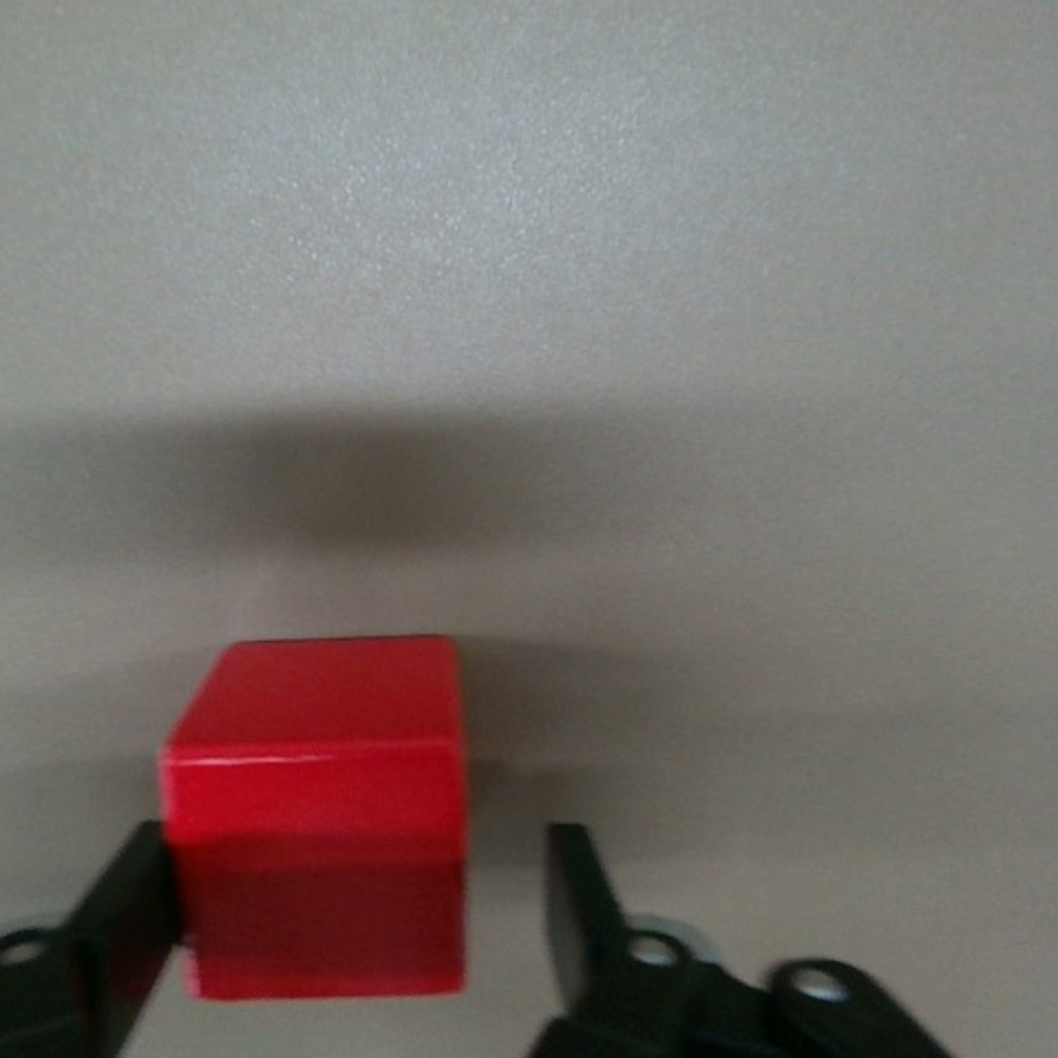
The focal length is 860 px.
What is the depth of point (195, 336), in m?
0.17
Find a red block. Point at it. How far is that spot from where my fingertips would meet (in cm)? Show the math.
Where the fingertips would meet: at (363, 861), depth ≈ 16.4 cm
Red block: at (314, 754), depth ≈ 13.3 cm
Ahead = object depth - fingertip depth = 13.3 - 16.4 = -3.1 cm
Right of the fingertips ≈ -0.6 cm
Down from the fingertips ≈ -2.8 cm
Straight-line distance = √(ahead² + right² + down²) = √((-3.1)² + (-0.6)² + (-2.8)²) = 4.2 cm
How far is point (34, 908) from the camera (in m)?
0.20
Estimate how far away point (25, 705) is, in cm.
18.5
